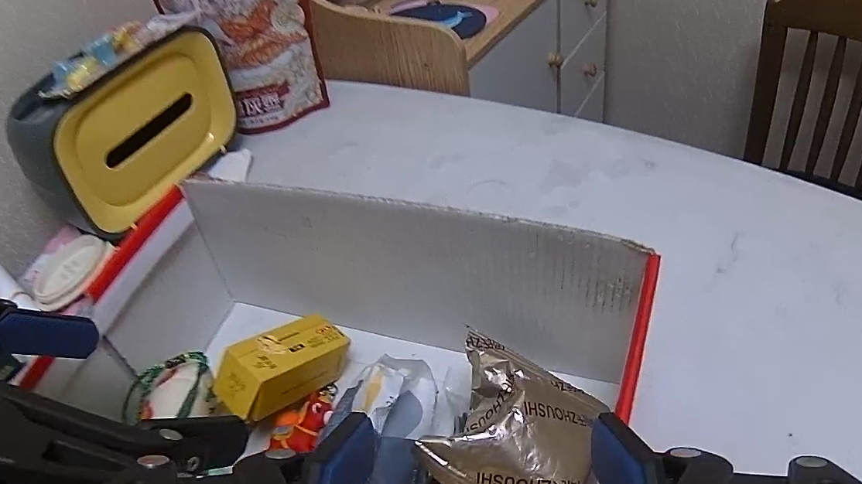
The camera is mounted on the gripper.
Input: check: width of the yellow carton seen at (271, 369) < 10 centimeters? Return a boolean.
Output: true
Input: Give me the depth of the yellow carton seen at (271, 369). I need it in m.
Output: roughly 0.279 meters
